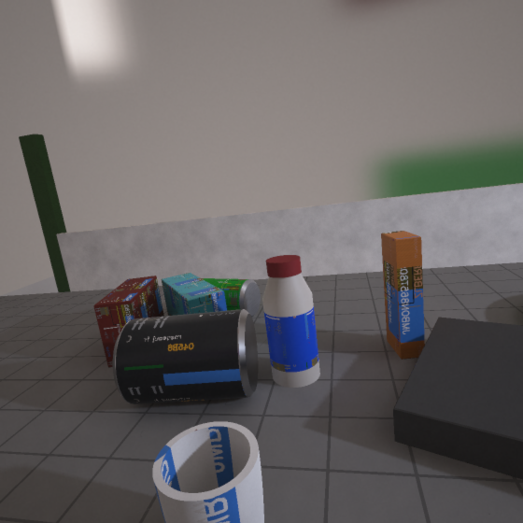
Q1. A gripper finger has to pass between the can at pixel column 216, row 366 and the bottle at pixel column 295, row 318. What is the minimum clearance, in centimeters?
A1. 1.2

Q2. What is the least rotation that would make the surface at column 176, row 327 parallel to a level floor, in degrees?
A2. 22

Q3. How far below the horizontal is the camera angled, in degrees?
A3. 12

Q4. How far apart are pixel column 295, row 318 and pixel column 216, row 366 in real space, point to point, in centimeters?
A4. 7.6

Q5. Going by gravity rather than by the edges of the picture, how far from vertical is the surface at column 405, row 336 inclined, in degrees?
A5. 0

